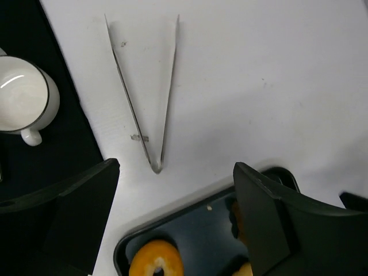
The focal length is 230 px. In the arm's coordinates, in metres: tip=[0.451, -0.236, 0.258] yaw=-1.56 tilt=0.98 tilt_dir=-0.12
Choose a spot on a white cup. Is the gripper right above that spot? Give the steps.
White cup: at (23, 102)
Spot straight below the gripper: (154, 161)
Error right in the picture: about -0.205 m
Error up in the picture: about 0.090 m
Picture right, in the arm's axes = (cos(yaw), sin(yaw)) = (cos(-1.56), sin(-1.56)) = (0.011, -1.000)
Picture up, in the arm's axes = (-sin(yaw), cos(yaw)) = (1.000, 0.011)
Move = error right * picture right + error up * picture up = -0.205 * (0.011, -1.000) + 0.090 * (1.000, 0.011) = (0.088, 0.206) m
New position = tip + move = (0.451, -0.236) + (0.088, 0.206) = (0.539, -0.030) m
Distance to move = sqrt(0.088^2 + 0.206^2) = 0.224 m
Lined up (within 0.02 m)? 0.224 >= 0.02, so no
